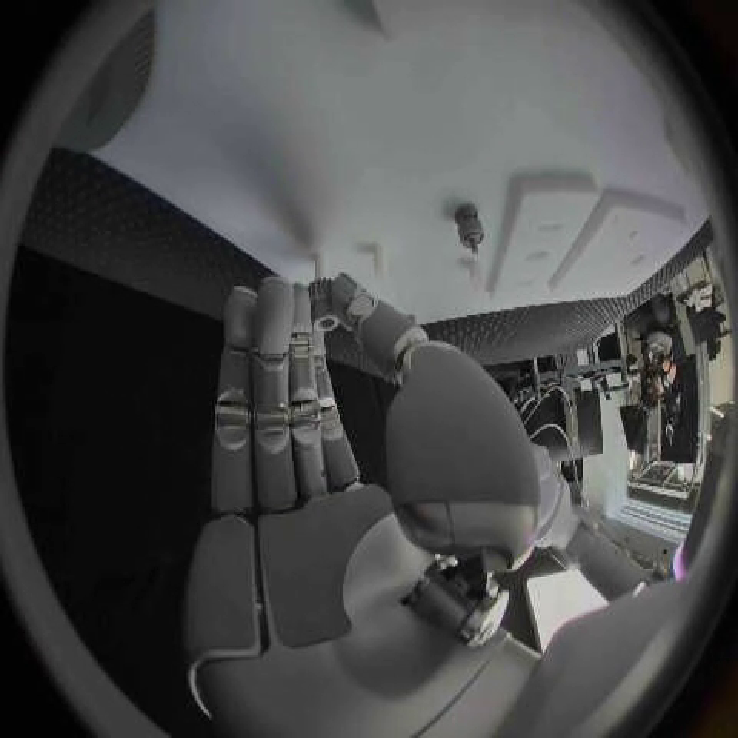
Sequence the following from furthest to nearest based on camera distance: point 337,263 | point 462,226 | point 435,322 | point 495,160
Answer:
1. point 435,322
2. point 337,263
3. point 462,226
4. point 495,160

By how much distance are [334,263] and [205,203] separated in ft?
0.297

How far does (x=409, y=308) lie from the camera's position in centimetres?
21.5

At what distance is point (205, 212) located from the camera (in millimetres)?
82

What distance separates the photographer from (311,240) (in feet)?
0.389

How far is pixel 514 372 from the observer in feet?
3.877

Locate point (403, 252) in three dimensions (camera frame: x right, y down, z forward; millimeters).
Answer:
(28, -64, 133)

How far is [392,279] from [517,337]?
30.6 cm

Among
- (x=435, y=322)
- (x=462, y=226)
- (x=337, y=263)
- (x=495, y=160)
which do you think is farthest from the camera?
(x=435, y=322)

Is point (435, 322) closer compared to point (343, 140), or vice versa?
point (343, 140)

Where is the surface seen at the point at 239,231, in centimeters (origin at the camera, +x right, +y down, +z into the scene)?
(-7.4, -6.6, 10.1)

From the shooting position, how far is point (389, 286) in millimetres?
174

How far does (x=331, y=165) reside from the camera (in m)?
0.074

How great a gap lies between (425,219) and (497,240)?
0.054 m

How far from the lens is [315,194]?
3.47 inches

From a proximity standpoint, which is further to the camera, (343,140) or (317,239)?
(317,239)

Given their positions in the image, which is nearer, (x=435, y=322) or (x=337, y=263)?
(x=337, y=263)

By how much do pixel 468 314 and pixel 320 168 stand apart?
0.211 m

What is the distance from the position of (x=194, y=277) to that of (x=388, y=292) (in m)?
0.172

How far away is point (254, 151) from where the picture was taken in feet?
0.202

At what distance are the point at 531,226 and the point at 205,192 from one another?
17.8 cm

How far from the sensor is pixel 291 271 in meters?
0.145

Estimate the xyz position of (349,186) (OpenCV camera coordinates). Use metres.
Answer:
(-0.006, -0.070, 0.085)
